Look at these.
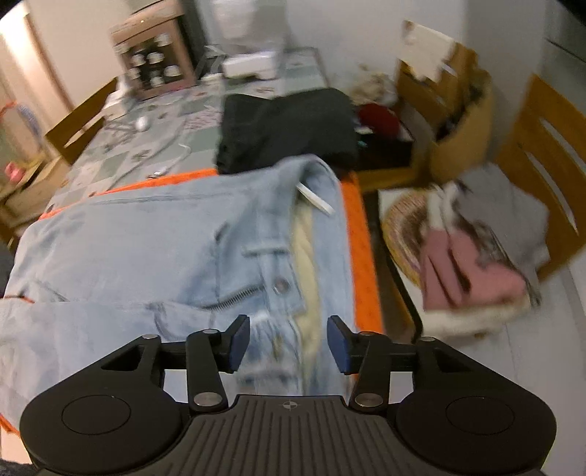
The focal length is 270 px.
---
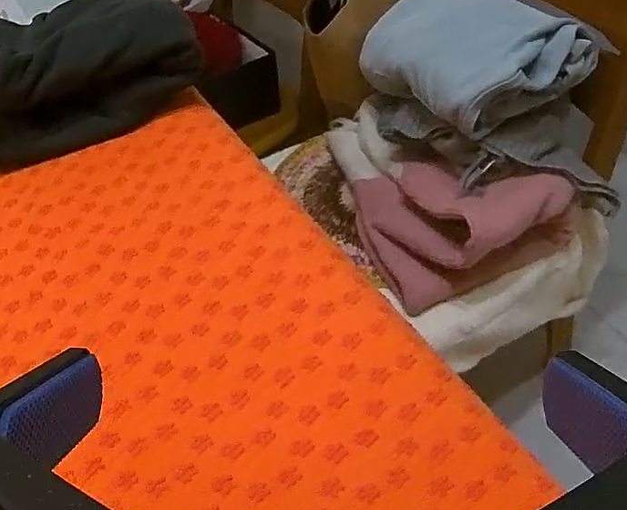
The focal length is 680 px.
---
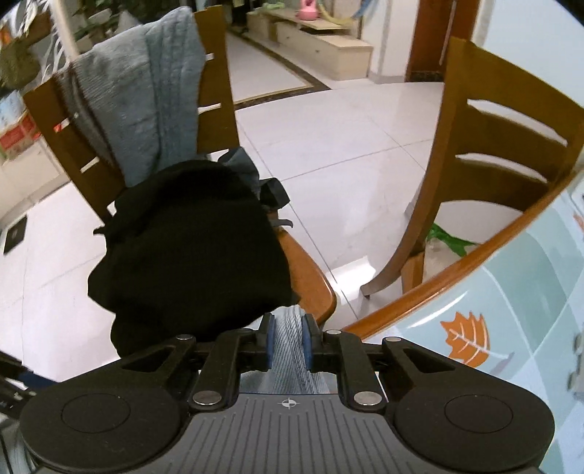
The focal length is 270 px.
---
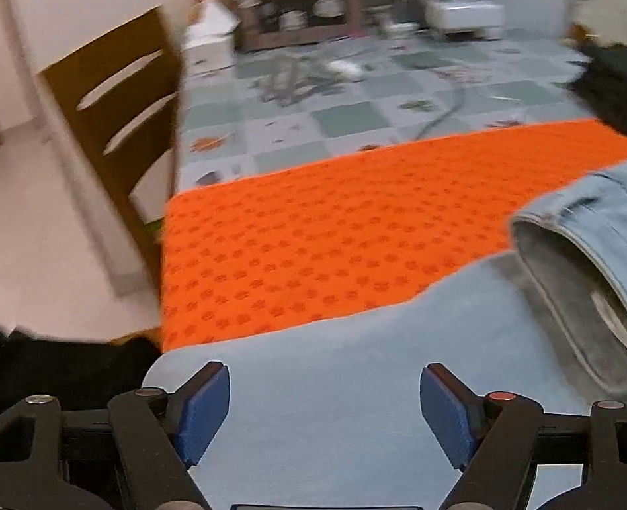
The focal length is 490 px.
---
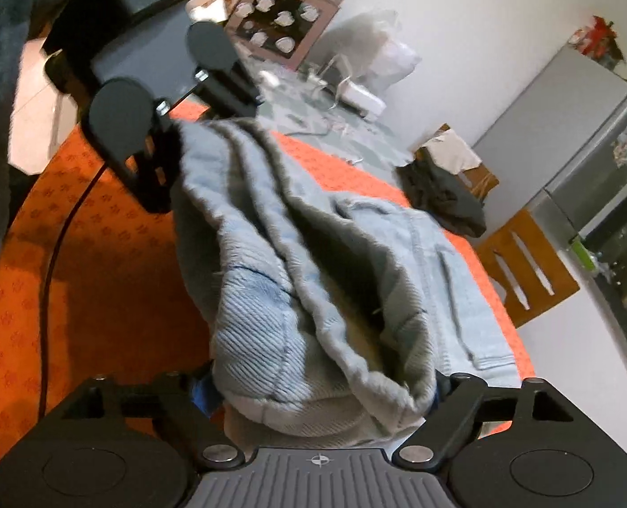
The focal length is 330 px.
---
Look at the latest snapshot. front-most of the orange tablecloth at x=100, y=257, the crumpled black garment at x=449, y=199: The orange tablecloth
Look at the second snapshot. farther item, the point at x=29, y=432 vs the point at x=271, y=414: The point at x=271, y=414
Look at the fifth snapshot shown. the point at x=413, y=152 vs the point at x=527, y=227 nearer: The point at x=527, y=227
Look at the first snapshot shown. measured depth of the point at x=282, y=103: 15.1 inches
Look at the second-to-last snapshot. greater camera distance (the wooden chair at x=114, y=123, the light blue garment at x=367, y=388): The wooden chair
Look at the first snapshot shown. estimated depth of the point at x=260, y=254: 11.4 inches
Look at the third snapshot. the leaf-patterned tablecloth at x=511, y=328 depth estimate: 6.9 inches
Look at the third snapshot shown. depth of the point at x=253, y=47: 105.1 inches
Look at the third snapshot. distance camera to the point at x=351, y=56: 71.0 inches
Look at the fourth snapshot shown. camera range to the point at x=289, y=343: 13.2 inches
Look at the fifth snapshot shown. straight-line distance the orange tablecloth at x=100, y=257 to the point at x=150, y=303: 2.3 inches
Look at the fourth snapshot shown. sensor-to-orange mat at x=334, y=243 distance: 18.1 inches
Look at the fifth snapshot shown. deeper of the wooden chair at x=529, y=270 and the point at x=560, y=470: The wooden chair at x=529, y=270
